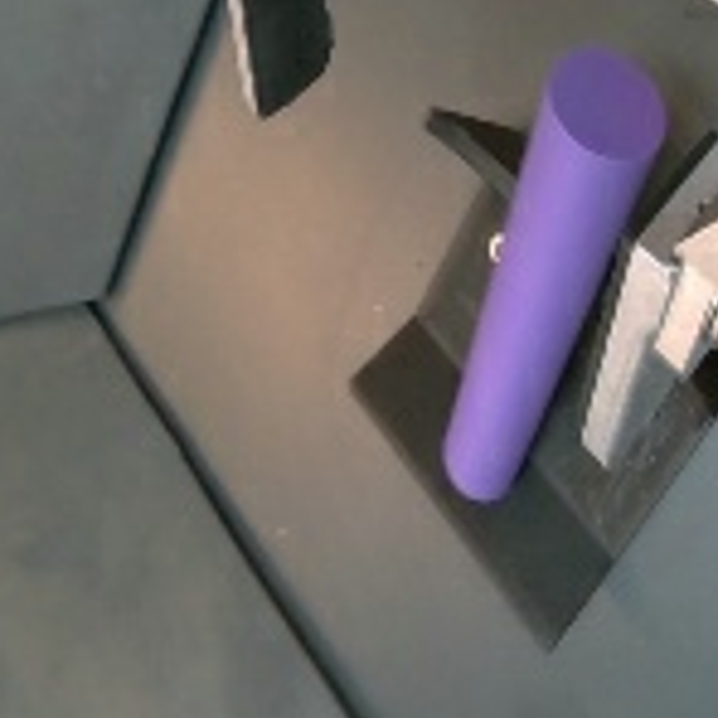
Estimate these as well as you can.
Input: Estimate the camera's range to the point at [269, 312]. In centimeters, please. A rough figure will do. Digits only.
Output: 41
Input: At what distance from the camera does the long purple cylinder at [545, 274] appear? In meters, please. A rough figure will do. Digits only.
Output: 0.22
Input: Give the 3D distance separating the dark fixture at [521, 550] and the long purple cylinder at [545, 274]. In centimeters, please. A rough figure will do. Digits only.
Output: 12
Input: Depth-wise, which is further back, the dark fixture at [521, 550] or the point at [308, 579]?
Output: point at [308, 579]
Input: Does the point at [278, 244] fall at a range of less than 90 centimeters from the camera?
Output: Yes
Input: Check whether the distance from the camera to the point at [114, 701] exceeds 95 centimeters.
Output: No
